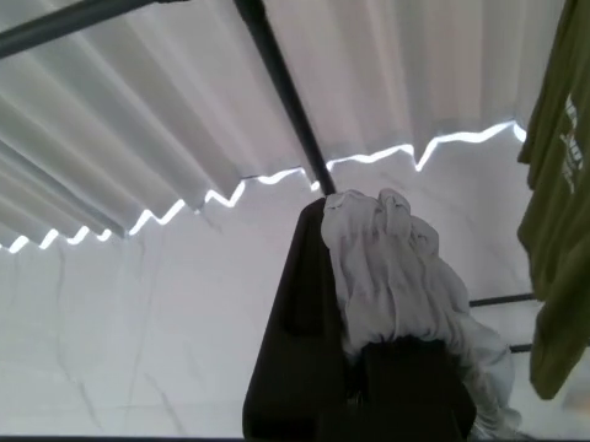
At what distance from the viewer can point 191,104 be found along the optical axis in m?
1.318

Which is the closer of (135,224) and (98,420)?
(98,420)

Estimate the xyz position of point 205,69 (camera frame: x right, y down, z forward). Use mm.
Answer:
(-264, -453, 1188)

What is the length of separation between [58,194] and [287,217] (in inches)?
35.75

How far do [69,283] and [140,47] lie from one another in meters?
1.166

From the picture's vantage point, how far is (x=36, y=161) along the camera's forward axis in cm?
142.1

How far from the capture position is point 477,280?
1.223 metres

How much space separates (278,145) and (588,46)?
1149 millimetres

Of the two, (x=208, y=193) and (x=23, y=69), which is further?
(x=208, y=193)

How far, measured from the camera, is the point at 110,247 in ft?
5.977

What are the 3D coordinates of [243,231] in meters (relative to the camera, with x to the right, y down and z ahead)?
(-0.204, 0.045, 1.623)

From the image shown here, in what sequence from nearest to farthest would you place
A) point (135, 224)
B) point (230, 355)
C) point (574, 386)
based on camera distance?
1. point (574, 386)
2. point (230, 355)
3. point (135, 224)

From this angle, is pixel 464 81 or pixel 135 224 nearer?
pixel 464 81

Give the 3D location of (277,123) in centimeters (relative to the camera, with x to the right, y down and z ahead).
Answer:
(-6.0, -34.0, 139.1)

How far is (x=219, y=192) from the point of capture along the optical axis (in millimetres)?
1670

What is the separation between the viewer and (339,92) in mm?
1254

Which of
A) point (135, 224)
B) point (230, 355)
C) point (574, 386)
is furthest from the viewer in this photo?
point (135, 224)

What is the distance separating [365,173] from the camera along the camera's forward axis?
1.565 metres

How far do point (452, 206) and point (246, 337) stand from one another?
2.790ft

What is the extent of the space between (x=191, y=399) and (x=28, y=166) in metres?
1.013

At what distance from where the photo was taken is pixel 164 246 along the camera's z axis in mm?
1721

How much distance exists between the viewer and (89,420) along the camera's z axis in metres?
1.395

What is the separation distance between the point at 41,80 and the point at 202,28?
1.719ft
